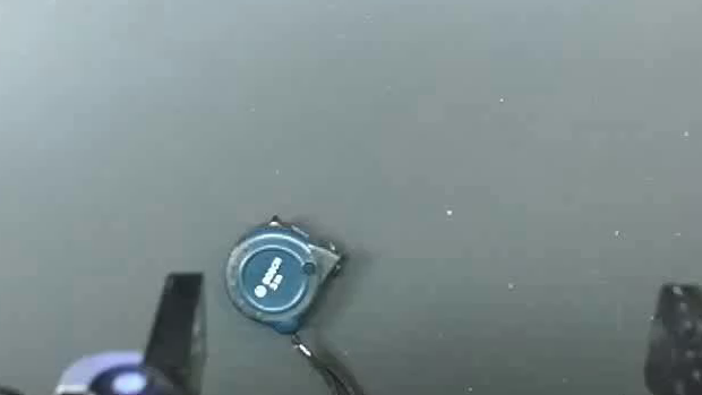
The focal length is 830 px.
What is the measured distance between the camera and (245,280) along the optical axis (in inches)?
19.49

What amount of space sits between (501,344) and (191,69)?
260mm

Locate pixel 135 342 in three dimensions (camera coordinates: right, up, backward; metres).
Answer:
(-0.143, -0.096, -0.537)

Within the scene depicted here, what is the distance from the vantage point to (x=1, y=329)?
1.768 feet

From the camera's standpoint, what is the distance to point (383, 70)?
1.681ft

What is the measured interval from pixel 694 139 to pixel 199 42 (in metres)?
0.303

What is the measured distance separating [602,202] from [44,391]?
38.1 centimetres

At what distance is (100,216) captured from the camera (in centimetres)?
52.7

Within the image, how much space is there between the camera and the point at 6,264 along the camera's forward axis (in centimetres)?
53.3

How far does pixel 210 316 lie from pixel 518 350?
0.646 feet

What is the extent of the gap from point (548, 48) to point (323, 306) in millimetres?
209

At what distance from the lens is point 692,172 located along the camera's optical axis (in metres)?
0.515

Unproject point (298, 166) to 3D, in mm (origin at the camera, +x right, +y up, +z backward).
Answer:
(-34, 19, -520)

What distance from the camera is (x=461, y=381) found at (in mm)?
533

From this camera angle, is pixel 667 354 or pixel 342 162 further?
pixel 342 162

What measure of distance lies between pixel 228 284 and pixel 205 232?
1.57 inches

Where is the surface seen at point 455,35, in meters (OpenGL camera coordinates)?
(0.062, 0.097, -0.509)

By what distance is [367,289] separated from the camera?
20.76 inches

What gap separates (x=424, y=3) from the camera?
50.8cm

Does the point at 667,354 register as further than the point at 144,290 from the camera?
No

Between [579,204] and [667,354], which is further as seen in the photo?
[579,204]
